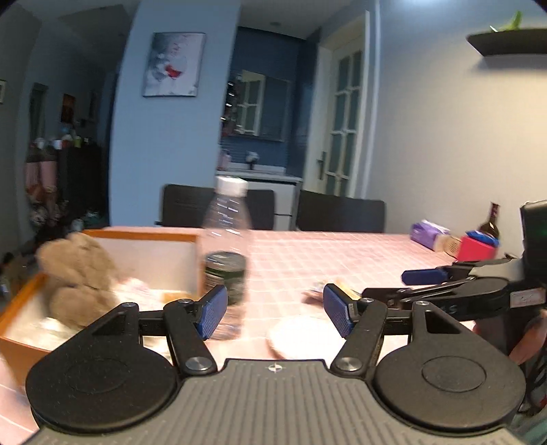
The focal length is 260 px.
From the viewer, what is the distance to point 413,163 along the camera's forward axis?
110.4 cm

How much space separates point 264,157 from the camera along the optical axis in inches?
104.04

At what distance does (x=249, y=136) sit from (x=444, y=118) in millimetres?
1991

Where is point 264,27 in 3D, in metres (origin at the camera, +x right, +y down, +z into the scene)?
(-0.113, -2.102, 2.041)

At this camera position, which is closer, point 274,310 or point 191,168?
point 274,310

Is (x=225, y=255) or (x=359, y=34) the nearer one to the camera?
(x=225, y=255)

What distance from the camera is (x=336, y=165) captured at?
78.37 inches

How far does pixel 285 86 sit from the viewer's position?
2437 mm

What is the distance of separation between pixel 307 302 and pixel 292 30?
2.717 m

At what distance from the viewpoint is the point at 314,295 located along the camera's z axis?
490 millimetres

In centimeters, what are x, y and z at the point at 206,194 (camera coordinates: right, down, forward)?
(-23.5, -11.8, 84.3)

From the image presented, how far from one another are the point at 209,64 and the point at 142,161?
943 millimetres

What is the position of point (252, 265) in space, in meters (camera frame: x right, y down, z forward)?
(-0.056, 0.085, 0.600)

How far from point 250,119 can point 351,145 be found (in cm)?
120.6

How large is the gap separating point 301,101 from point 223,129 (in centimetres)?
82.2

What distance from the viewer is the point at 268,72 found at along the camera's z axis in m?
2.337

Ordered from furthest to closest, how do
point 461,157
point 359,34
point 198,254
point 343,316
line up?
point 359,34 > point 461,157 > point 198,254 > point 343,316

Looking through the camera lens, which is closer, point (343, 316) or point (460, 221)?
point (343, 316)

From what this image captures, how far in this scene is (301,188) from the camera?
2.316m

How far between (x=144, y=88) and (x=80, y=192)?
1717 mm

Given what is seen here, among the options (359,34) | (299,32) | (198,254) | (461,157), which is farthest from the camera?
(299,32)

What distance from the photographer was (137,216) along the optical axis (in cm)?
188.6

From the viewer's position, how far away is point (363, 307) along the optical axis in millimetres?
105
